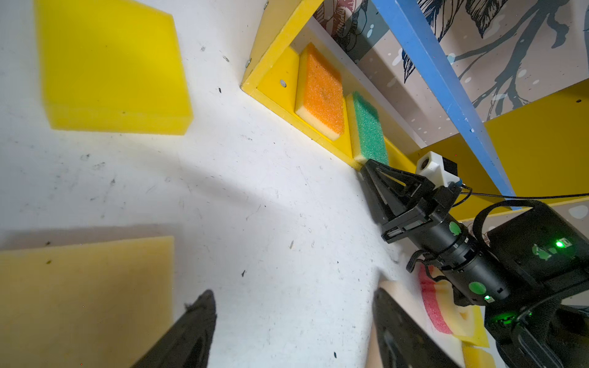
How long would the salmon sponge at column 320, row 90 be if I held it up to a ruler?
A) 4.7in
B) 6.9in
A
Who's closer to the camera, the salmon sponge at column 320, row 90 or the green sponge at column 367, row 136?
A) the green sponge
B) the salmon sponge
B
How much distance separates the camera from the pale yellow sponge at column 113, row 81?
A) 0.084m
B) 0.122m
B
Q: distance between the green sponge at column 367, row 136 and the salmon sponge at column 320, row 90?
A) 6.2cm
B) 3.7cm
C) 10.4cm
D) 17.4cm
C
